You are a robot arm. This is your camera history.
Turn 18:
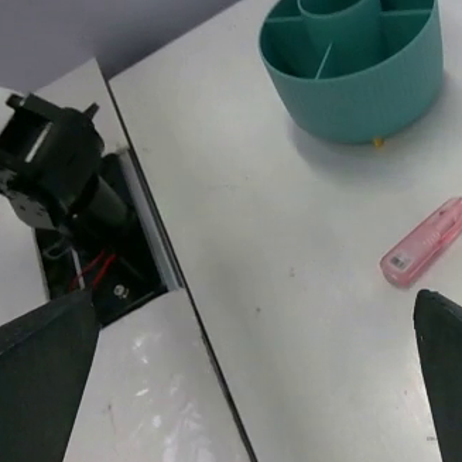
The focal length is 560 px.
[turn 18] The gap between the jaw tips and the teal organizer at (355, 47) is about 34cm.
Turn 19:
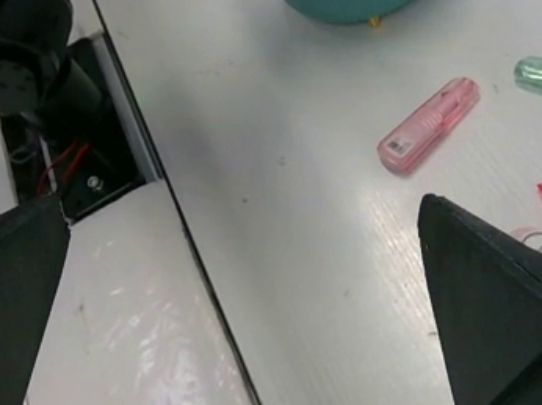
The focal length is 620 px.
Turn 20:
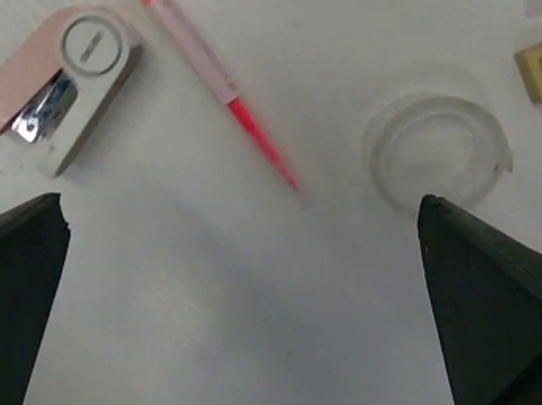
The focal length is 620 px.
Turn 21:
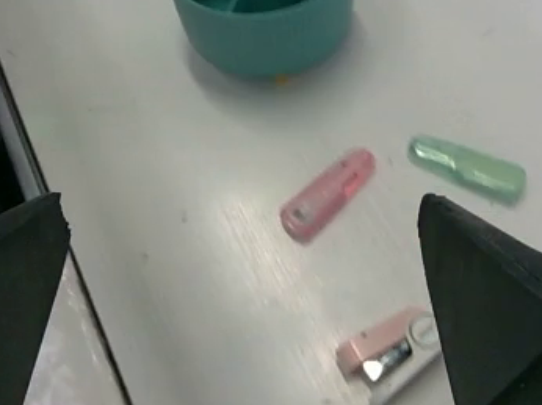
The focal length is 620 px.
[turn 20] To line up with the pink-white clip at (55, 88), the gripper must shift left.
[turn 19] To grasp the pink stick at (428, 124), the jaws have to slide right.
